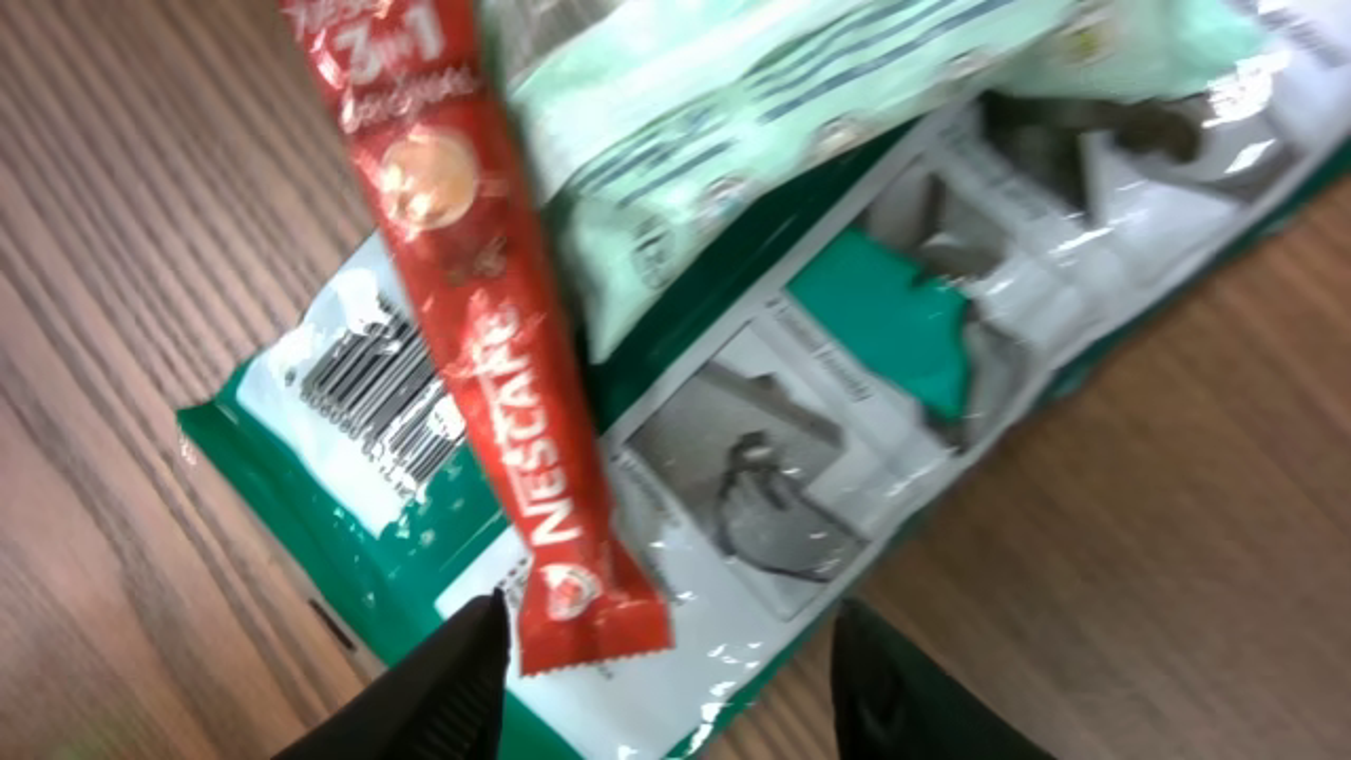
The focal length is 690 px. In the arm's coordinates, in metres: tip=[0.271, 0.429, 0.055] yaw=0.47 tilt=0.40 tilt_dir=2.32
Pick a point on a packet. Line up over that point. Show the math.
Packet: at (391, 51)
Spot straight below the gripper: (695, 538)
Error right in the image ≈ -0.050 m
Error up in the image ≈ 0.088 m
Image right, in the arm's axes = (cos(yaw), sin(yaw)) = (cos(0.47), sin(0.47)) = (0.892, 0.453)
Image up, in the arm's axes = (-sin(yaw), cos(yaw)) = (-0.453, 0.892)
Move = error right × image right + error up × image up = -0.050 × (0.892, 0.453) + 0.088 × (-0.453, 0.892) = (-0.084, 0.056) m
Target = tip + move = (0.271, 0.429) + (-0.084, 0.056) = (0.187, 0.485) m
Distance to move = √((-0.084)² + 0.056²) = 0.101 m
Lined up already (within 0.02 m)? 0.101 ≥ 0.02, so no
